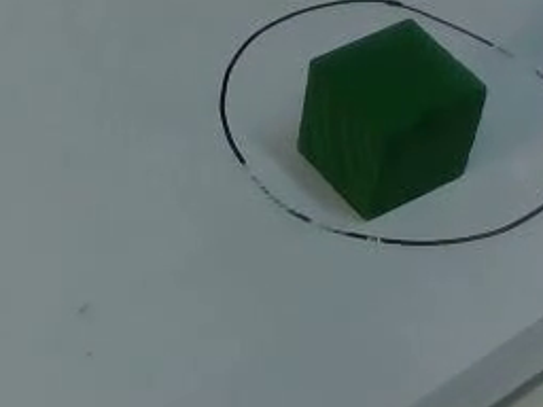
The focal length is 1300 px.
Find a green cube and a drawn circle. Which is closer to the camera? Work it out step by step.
Green cube: pixel (391, 102), depth ≈ 48.9 cm
Drawn circle: pixel (533, 151), depth ≈ 54.3 cm
Depths: 48.9 < 54.3
Closer: green cube
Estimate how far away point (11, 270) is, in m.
0.51
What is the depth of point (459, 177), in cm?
53.0
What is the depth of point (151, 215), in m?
0.52
